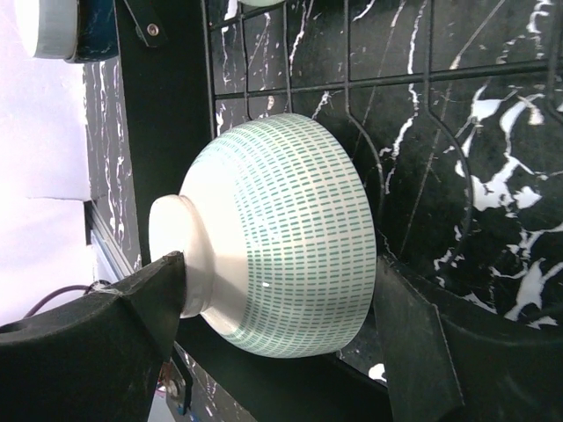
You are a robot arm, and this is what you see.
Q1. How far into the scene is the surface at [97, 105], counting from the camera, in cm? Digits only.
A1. 52

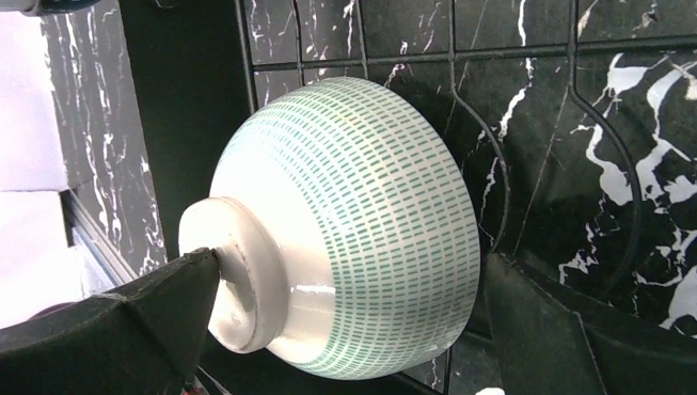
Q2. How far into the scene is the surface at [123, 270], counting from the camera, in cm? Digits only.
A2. 53

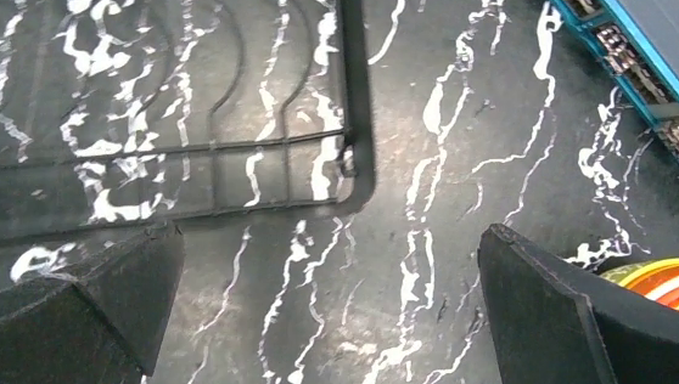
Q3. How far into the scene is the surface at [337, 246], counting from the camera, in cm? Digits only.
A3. 29

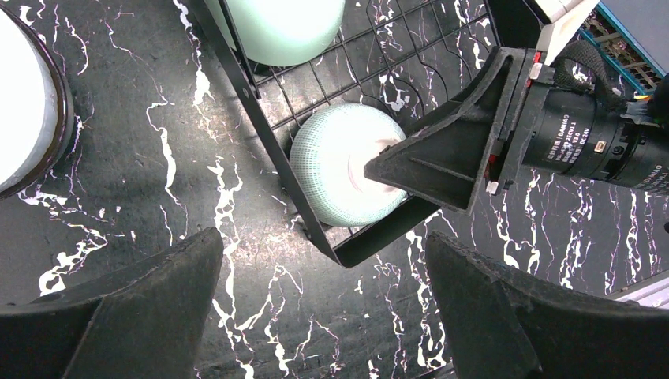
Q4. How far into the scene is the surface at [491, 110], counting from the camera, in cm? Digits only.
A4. 20

